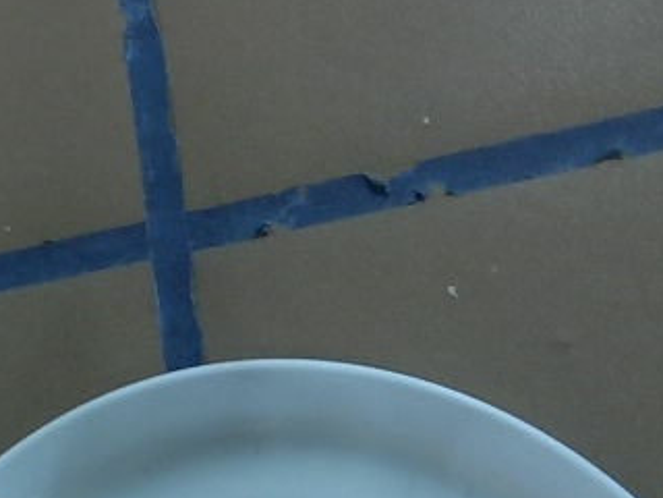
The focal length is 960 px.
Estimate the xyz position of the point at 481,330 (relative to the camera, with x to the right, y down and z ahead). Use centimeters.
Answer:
(3.1, 1.7, 20.7)

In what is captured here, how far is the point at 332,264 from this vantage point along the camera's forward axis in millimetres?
217

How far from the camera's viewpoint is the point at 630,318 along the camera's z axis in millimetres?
204

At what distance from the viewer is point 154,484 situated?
0.199 metres

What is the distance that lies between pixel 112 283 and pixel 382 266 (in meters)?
0.063

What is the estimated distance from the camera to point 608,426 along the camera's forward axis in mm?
197

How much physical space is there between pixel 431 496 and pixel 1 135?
13.9 centimetres

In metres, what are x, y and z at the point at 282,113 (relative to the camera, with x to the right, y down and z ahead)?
(-0.012, -0.032, 0.231)

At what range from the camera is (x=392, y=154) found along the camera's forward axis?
8.80 inches

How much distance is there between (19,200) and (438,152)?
0.334ft

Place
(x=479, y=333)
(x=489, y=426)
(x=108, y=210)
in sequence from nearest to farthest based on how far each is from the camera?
1. (x=489, y=426)
2. (x=479, y=333)
3. (x=108, y=210)

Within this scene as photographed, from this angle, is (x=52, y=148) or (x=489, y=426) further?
(x=52, y=148)

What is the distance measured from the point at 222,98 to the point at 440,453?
0.330ft

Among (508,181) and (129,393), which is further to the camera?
(508,181)

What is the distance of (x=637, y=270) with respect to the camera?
207 millimetres

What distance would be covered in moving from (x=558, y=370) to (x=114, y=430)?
93 mm

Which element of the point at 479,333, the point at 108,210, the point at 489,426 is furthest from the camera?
the point at 108,210

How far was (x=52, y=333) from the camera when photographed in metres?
0.221

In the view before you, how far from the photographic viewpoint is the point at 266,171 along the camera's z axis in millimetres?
226

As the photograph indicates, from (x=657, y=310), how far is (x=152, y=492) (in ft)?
0.365

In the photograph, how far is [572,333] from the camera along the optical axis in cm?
20.5

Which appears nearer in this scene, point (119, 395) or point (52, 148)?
point (119, 395)

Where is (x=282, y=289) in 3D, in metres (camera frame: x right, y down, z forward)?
(-0.011, 0.009, 0.216)
